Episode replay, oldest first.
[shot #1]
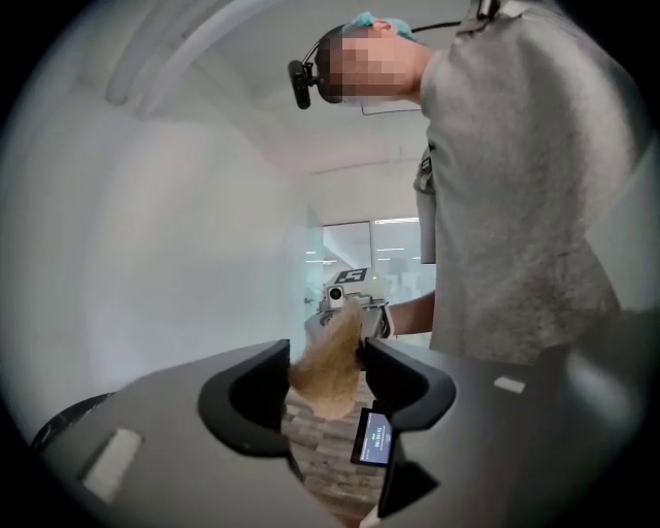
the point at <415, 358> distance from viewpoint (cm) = 6.9
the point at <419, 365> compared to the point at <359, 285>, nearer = point at <419, 365>
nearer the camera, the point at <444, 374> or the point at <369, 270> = point at <444, 374>
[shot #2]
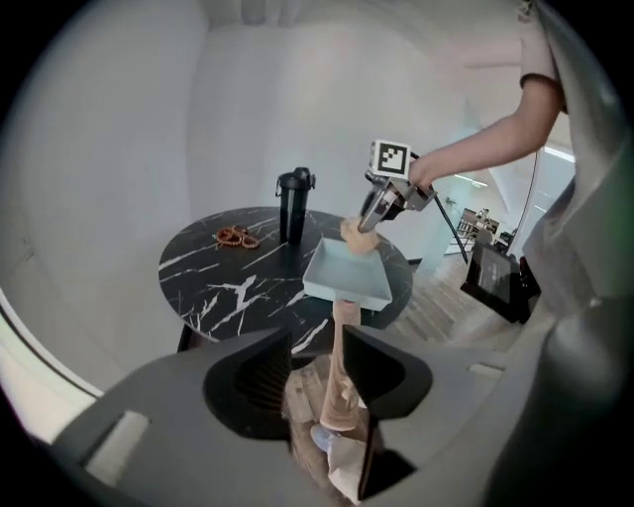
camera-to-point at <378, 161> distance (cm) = 22.7
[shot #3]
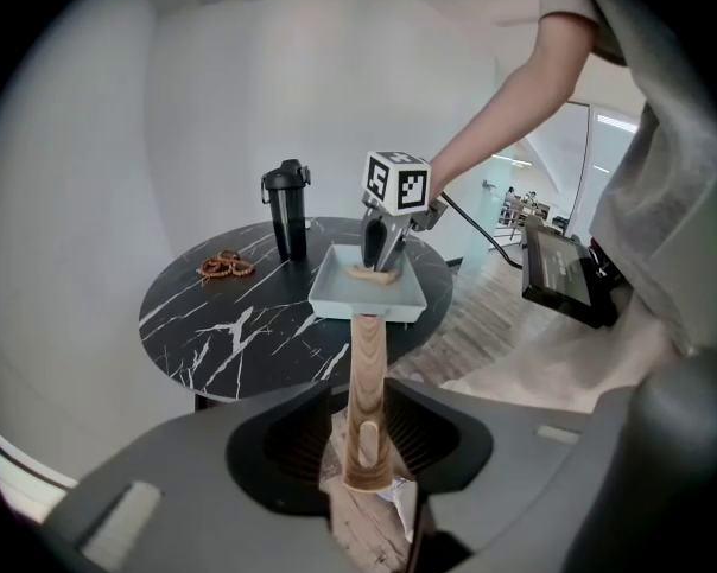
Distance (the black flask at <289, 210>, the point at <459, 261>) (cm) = 213.7
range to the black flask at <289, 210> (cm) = 35.3
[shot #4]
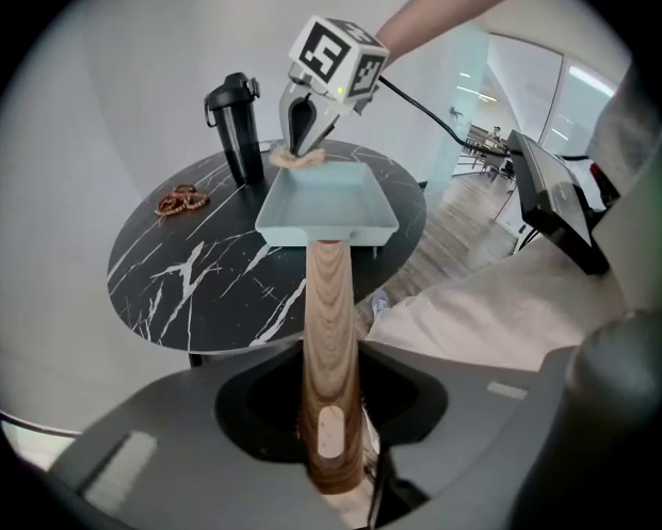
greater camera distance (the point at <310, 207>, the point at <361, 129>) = point at <361, 129>
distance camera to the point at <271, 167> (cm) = 35.8
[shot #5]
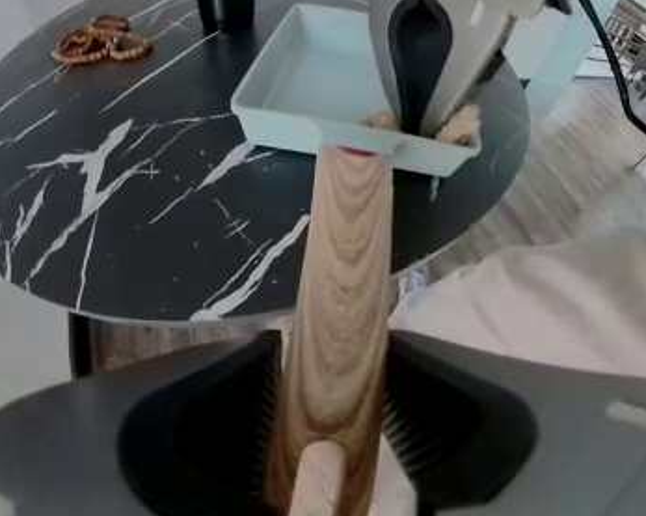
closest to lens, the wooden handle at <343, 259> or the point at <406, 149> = wooden handle at <343, 259>
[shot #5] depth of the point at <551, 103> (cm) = 149.1
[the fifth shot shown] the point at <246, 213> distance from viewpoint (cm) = 16.1
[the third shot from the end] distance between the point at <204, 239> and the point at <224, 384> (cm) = 95.3
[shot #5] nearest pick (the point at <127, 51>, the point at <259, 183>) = point at <259, 183>
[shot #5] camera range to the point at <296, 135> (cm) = 15.8
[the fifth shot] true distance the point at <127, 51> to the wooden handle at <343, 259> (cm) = 33.2
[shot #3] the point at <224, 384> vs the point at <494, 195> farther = point at <494, 195>
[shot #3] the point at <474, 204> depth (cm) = 155.6
